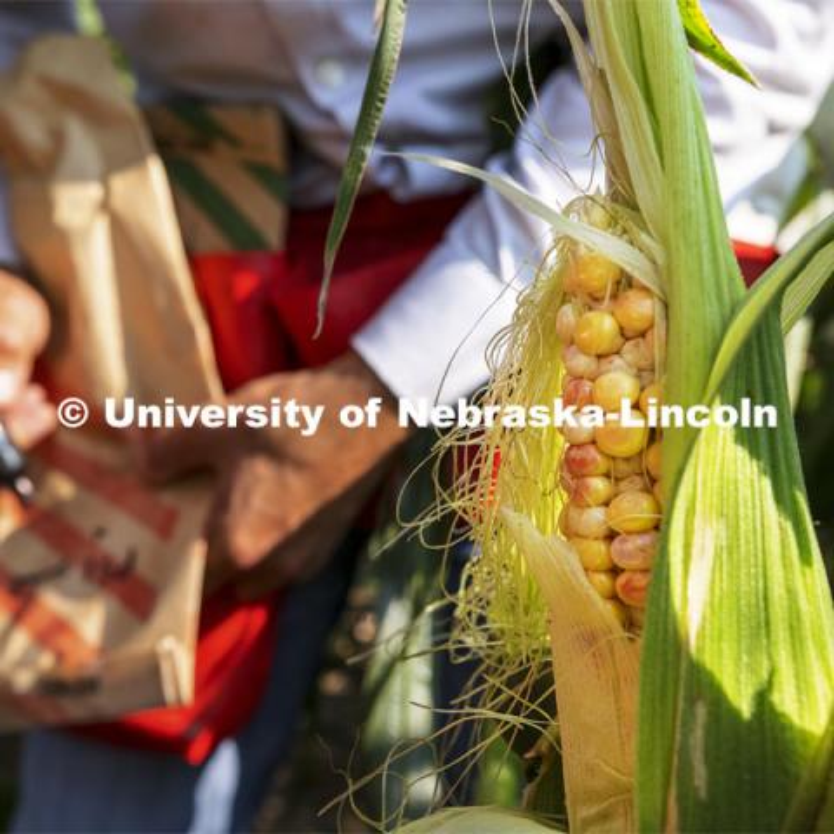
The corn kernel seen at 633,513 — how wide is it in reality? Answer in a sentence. I'd say 1.0 cm.
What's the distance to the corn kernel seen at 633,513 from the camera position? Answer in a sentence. It's roughly 41.4 cm from the lens.
